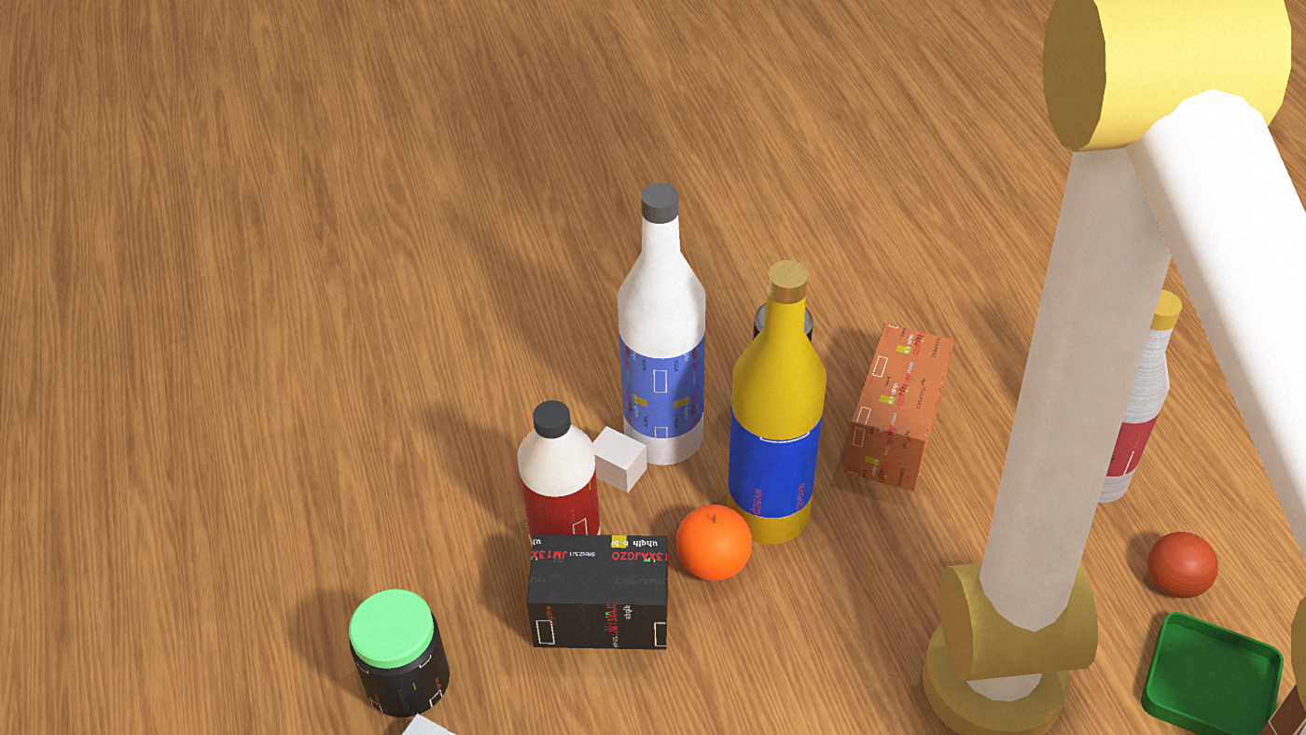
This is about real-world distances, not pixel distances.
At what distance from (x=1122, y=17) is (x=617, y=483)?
693mm

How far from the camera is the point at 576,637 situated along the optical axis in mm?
1106

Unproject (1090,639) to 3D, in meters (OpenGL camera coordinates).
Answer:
(0.322, -0.200, -0.973)

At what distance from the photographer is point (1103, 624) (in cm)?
112.8

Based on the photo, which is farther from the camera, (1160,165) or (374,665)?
(374,665)

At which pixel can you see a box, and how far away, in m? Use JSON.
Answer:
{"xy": [599, 591], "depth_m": 1.072}

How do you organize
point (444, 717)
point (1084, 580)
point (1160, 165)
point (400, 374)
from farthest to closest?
point (400, 374) > point (444, 717) > point (1084, 580) > point (1160, 165)

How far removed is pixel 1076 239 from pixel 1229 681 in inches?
20.79

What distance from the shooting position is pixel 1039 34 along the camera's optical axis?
1.703 meters

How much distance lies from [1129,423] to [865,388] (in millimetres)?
229

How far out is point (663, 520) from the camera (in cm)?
120.6

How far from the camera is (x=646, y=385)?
1.167 m

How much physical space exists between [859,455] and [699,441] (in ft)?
0.499

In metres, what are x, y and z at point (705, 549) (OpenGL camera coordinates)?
(0.045, -0.155, -1.122)

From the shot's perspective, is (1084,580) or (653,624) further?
(653,624)

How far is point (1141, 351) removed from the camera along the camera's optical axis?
0.801m

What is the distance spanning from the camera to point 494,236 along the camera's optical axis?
1.464m

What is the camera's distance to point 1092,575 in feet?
3.807
